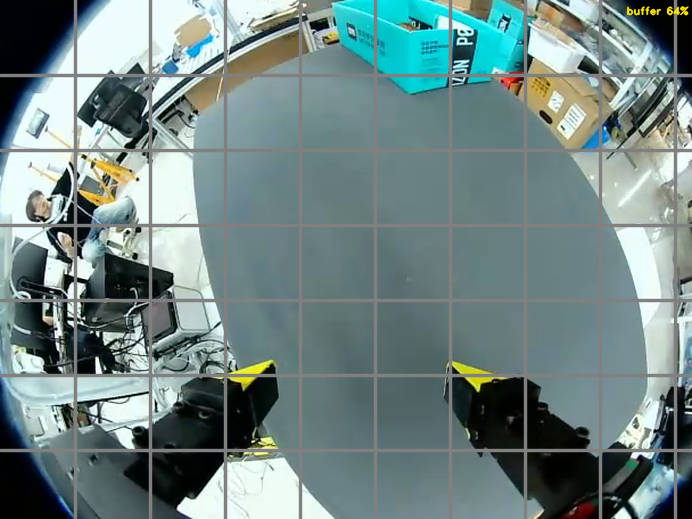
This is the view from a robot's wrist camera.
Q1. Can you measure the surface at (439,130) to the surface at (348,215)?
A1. Around 8.6 inches, point to point.

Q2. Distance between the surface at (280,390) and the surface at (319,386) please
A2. roughly 2.2 inches

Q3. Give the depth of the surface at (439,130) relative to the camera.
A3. It's about 13.2 inches away.

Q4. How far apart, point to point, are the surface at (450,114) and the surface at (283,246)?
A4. Roughly 14.3 inches in a straight line.

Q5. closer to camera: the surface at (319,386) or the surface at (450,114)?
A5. The surface at (319,386).

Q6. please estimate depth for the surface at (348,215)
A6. It's about 12.6 inches away.

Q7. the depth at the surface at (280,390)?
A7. 10.9 inches, roughly.

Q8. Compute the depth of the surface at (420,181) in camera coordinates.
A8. The camera is 12.5 inches from the surface at (420,181).

